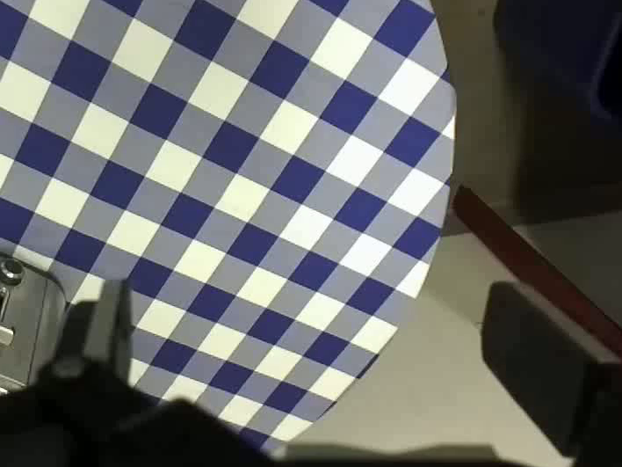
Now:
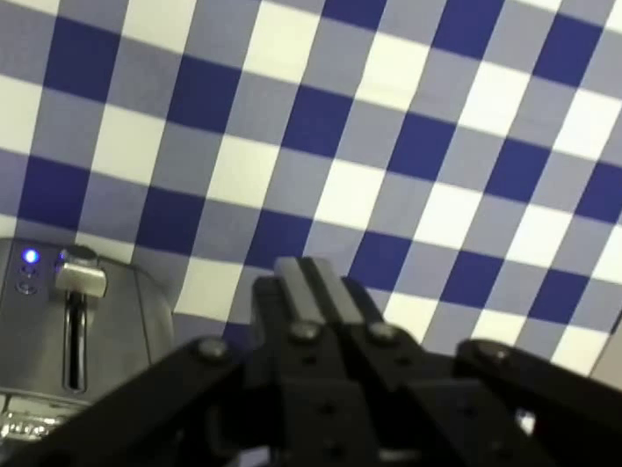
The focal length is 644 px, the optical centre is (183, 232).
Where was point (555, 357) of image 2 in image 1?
[316, 383]
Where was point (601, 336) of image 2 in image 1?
[348, 378]
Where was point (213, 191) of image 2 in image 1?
[111, 240]
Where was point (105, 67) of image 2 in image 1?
[57, 157]
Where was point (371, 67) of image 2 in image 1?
[228, 193]
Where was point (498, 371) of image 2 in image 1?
on the gripper
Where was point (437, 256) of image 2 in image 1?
[250, 308]
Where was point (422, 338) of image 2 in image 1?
[230, 353]
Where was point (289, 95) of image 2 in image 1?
[172, 197]
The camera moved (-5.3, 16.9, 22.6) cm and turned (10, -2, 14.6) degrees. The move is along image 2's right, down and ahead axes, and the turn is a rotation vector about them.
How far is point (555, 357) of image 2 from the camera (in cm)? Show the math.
Match in image 1: (316, 383)
Lens distortion: small
Corrected for the turn = (316, 383) rotated by (-10, 2, -14.6) degrees = (398, 464)
Disparity in x = 398 - 555 = -157 px
Pixels from centre = 398 - 183 = 215 px
Depth = (focal length · move right - pixels from centre · move ahead) / disparity = (644 · (-5.3) - 215 · 22.6) / (-157) = (-3413.2 - 4859) / (-157) = -8272.2 / (-157) = 52.7 cm
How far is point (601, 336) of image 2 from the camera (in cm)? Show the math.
Match in image 1: (348, 378)
Lens distortion: small
Corrected for the turn = (348, 378) rotated by (-10, 2, -14.6) degrees = (430, 450)
Disparity in x = 430 - 601 = -171 px
Pixels from centre = 430 - 183 = 247 px
Depth = (focal length · move right - pixels from centre · move ahead) / disparity = (644 · (-5.3) - 247 · 22.6) / (-171) = (-3413.2 - 5582.2) / (-171) = -8995.4 / (-171) = 52.6 cm
